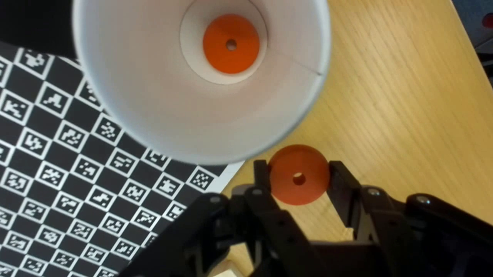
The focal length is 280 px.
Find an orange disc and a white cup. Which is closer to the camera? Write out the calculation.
Orange disc: pixel (284, 186), depth ≈ 16.7 cm
White cup: pixel (146, 115), depth ≈ 12.2 cm
Comparison: 12.2 < 16.7
Answer: white cup
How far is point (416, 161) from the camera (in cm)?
23.2
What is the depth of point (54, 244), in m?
0.247
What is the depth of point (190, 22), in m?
0.187
